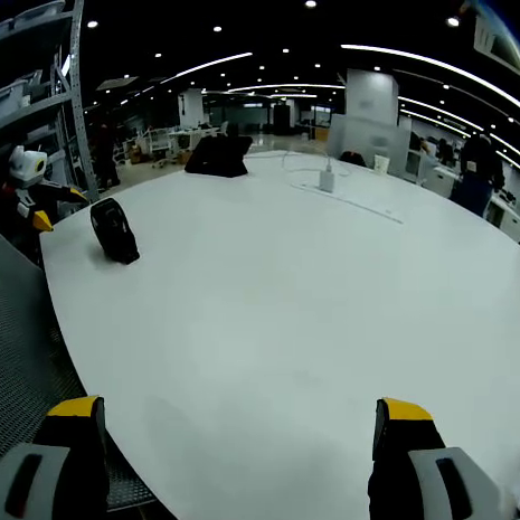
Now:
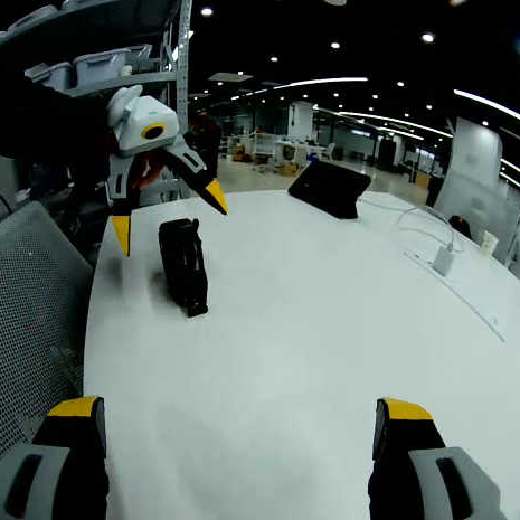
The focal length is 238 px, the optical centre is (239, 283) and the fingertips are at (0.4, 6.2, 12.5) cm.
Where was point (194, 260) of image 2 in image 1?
[121, 223]
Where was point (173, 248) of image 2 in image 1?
[104, 217]
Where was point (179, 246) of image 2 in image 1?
[109, 215]
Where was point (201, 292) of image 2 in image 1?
[132, 245]
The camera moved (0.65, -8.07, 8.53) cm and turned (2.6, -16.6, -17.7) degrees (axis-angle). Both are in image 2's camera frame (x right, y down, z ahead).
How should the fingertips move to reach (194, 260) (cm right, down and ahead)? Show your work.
In image 1: (121, 223)
Lens distortion: too large to triangulate
Depth ≈ 25.5 cm
Right of the camera ≈ -5.0 cm
Down from the camera ≈ -2.6 cm
From the fingertips = (right, down, depth) − fingertips = (-5.0, -2.6, 25.5) − (0.4, 6.2, 12.5) = (-5.4, -8.8, 13.0) cm
Between the fingers? no
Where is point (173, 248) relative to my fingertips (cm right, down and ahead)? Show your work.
In image 1: (104, 217)
Lens distortion: too large to triangulate
Depth ≈ 25.3 cm
Right of the camera ≈ -7.2 cm
Down from the camera ≈ -3.8 cm
From the fingertips = (right, down, depth) − fingertips = (-7.2, -3.8, 25.3) − (0.4, 6.2, 12.5) = (-7.6, -10.0, 12.8) cm
Between the fingers? no
